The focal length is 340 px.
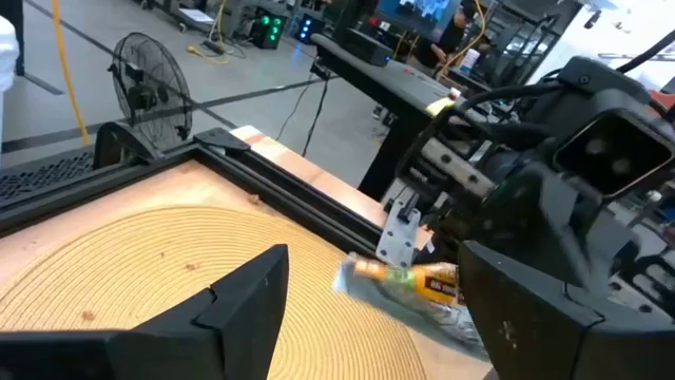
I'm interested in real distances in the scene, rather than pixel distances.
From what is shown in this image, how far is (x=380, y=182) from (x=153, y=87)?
1230mm

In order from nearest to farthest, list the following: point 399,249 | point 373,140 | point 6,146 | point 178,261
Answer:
1. point 178,261
2. point 399,249
3. point 6,146
4. point 373,140

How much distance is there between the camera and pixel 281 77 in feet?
12.52

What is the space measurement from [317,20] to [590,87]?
5.69 meters

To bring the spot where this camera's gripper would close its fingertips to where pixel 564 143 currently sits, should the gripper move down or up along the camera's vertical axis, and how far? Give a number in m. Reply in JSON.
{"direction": "up", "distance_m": 0.048}

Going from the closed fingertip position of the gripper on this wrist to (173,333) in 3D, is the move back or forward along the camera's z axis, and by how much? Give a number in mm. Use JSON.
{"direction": "back", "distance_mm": 53}

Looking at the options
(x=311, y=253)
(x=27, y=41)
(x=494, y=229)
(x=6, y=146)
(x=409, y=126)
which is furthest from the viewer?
(x=27, y=41)

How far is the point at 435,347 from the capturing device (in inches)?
14.83

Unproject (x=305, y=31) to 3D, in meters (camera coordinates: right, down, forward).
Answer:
(-0.541, -2.512, 5.262)

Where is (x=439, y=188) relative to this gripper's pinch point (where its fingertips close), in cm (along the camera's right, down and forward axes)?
(5.1, -2.2, 10.1)

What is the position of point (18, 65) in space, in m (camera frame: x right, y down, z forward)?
(-1.815, -0.719, 1.910)

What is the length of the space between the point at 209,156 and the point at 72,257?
21.2cm

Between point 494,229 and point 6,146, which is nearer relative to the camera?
point 494,229

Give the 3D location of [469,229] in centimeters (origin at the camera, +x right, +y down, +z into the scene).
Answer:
(7.6, 2.1, 19.9)

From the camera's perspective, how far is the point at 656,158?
0.18 m

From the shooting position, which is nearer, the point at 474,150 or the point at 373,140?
the point at 474,150

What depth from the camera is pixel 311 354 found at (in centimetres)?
30.3

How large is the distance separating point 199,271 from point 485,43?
356.8cm

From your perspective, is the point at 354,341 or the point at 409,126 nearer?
the point at 354,341

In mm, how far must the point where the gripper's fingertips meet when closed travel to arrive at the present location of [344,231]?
347

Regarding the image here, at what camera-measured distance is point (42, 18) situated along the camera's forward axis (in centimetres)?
250.1

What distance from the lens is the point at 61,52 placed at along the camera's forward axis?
852 mm

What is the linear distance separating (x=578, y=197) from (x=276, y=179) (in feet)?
1.25

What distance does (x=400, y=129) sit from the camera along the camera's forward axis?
0.83 metres

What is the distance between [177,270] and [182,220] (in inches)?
2.74

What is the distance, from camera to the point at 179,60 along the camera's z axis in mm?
2984

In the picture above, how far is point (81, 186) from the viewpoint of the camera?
323mm
